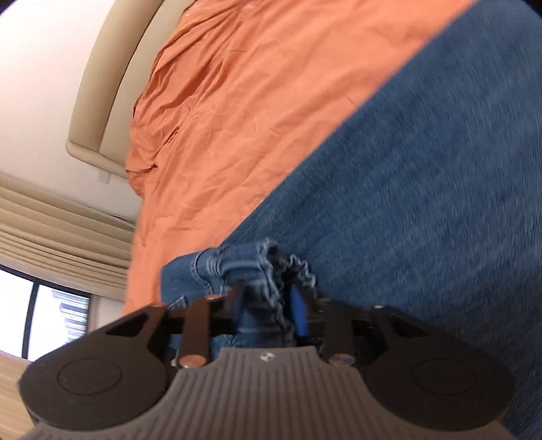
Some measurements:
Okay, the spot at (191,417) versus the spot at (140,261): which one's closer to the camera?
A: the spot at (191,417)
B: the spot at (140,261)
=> A: the spot at (191,417)
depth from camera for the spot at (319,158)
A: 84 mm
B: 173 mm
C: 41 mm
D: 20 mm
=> B: 173 mm
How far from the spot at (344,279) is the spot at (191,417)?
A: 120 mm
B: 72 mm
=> A: 120 mm
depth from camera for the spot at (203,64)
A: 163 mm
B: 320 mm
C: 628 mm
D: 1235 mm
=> C: 628 mm
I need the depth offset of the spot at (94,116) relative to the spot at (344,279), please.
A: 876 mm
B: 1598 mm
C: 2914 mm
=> A: 876 mm
